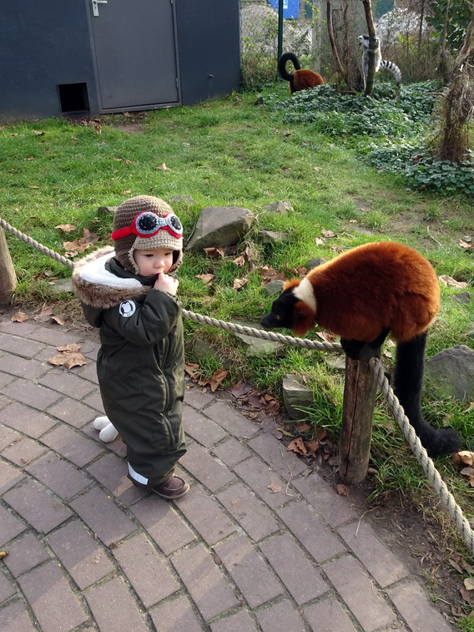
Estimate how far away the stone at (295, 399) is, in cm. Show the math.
Opposite edges: (294, 374), (294, 419)
Real size ≈ 28.0 cm
Apparent size = 419 - 374 = 45 px
Focal length ≈ 520 px
Distance from the camera = focal length · real size / apparent size = 520 · 28.0 / 45 = 323.6 cm
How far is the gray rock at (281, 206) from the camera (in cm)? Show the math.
Opposite edges: (266, 210), (292, 205)
Real size ≈ 27.6 cm
Apparent size = √((292 - 266)² + (210 - 205)²) = 26 px
Distance from the camera = focal length · real size / apparent size = 520 · 27.6 / 26 = 552.0 cm
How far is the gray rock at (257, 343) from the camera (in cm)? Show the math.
Opposite edges: (236, 320), (277, 355)
Real size ≈ 38.9 cm
Apparent size = √((277 - 236)² + (355 - 320)²) = 54 px
Distance from the camera = focal length · real size / apparent size = 520 · 38.9 / 54 = 374.6 cm
